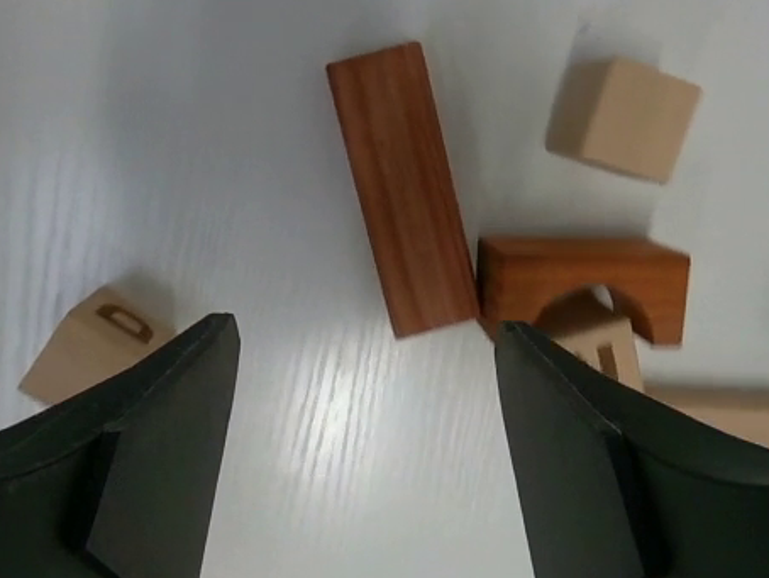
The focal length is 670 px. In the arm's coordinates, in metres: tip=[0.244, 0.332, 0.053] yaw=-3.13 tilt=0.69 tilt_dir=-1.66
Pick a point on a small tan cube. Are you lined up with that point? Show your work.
Small tan cube: pixel (622, 116)
Going straight down, the gripper lands at: (345, 275)
Offset right in the picture ≈ 0.078 m
Offset up in the picture ≈ 0.051 m
Picture right, in the arm's axes = (cos(yaw), sin(yaw)) = (cos(-3.13), sin(-3.13)) = (-1.000, -0.012)
Picture up, in the arm's axes = (-sin(yaw), cos(yaw)) = (0.012, -1.000)
Move = offset right · picture right + offset up · picture up = 0.078 · (-1.000, -0.012) + 0.051 · (0.012, -1.000) = (-0.077, -0.052) m
Target = tip + move = (0.244, 0.332) + (-0.077, -0.052) = (0.167, 0.280) m
Length of the move = √((-0.077)² + (-0.052)²) = 0.093 m
Lined up (within 0.02 m)? 0.093 ≥ 0.02, so no
